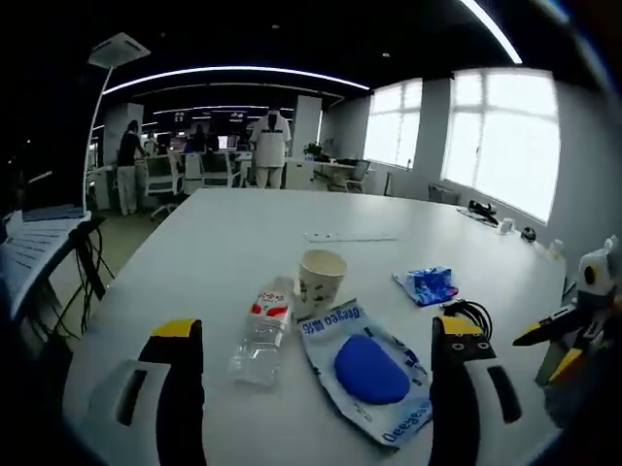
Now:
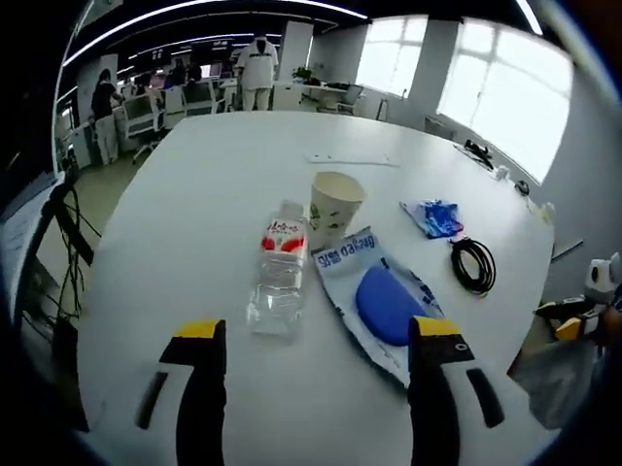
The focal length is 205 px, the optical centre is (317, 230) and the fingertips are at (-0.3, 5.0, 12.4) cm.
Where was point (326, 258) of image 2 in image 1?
[309, 326]
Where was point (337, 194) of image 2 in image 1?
[321, 270]
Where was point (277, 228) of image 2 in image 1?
[265, 297]
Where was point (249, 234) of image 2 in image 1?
[242, 299]
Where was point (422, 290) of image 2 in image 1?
[406, 355]
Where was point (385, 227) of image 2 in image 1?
[373, 299]
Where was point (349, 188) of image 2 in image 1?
[333, 264]
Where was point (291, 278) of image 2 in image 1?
[271, 336]
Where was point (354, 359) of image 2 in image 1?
[327, 413]
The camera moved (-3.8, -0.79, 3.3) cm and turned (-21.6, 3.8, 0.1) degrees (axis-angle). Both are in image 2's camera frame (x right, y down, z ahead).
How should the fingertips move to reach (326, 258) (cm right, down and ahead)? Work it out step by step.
In image 1: (309, 326)
Lens distortion: small
With the camera's turn undone = (309, 326) rotated by (21.6, -3.8, -0.1) degrees = (297, 243)
Parallax in x = 297 - 326 = -29 px
Pixels from centre = 297 - 317 = -20 px
Depth = (focal length * move right - pixels from centre * move ahead) / parallax = (205 * (-3.8) - (-20) * 3.3) / (-29) = (-779 - (-66)) / (-29) = -713 / (-29) = 24.6 cm
Right of the camera = (x - centre x) * depth / focal length = (326 - 317) * 24.6 / 205 = 1.1 cm
Down from the camera = (y - centre y) * depth / focal length = (258 - 230) * 24.6 / 205 = 3.4 cm
From the fingertips = (right, down, depth) - fingertips = (1.1, 3.4, 24.6) - (-0.3, 5.0, 12.4) = (1.4, -1.6, 12.2) cm
Between the fingers? no
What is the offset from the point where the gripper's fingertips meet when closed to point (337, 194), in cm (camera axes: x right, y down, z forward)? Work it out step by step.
In image 1: (321, 270)
Lens distortion: small
With the camera's turn undone = (321, 270) rotated by (21.6, -3.8, -0.1) degrees = (307, 192)
Parallax in x = 307 - 337 = -30 px
Pixels from centre = 307 - 317 = -10 px
Depth = (focal length * move right - pixels from centre * move ahead) / parallax = (205 * (-3.8) - (-10) * 3.3) / (-30) = (-779 - (-33)) / (-30) = -746 / (-30) = 24.9 cm
Right of the camera = (x - centre x) * depth / focal length = (337 - 317) * 24.9 / 205 = 2.4 cm
Down from the camera = (y - centre y) * depth / focal length = (194 - 230) * 24.9 / 205 = -4.4 cm
From the fingertips = (right, down, depth) - fingertips = (2.4, -4.4, 24.9) - (-0.3, 5.0, 12.4) = (2.7, -9.4, 12.5) cm
Between the fingers? no
